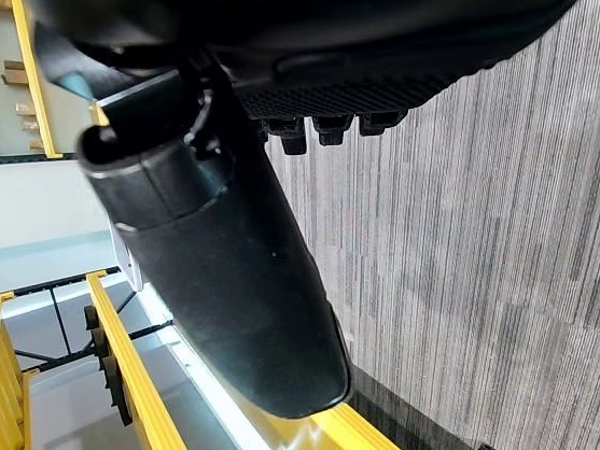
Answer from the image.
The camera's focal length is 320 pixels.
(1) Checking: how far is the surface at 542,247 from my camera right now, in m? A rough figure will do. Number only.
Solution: 0.52
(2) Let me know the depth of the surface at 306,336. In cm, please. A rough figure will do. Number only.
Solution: 7
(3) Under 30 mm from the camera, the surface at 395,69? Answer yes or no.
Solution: no
